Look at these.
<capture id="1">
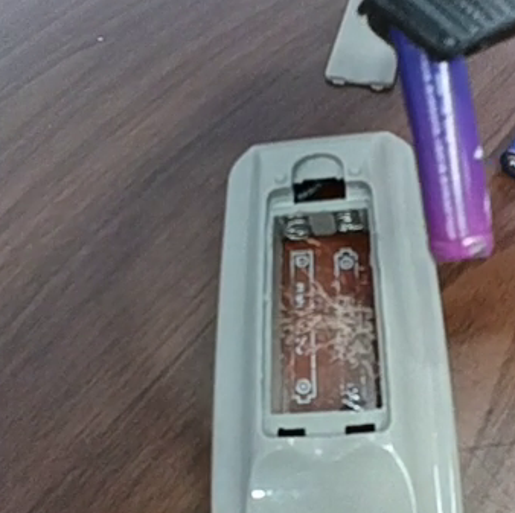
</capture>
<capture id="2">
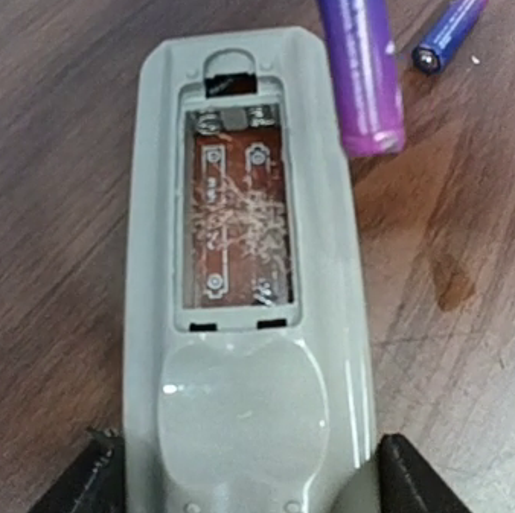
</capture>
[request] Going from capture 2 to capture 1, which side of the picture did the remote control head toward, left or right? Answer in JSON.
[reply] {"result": "right"}
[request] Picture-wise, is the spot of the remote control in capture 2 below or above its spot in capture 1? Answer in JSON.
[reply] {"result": "above"}
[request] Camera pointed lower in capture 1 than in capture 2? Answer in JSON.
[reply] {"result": "no"}
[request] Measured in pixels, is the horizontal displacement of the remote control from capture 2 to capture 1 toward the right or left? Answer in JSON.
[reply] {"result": "right"}
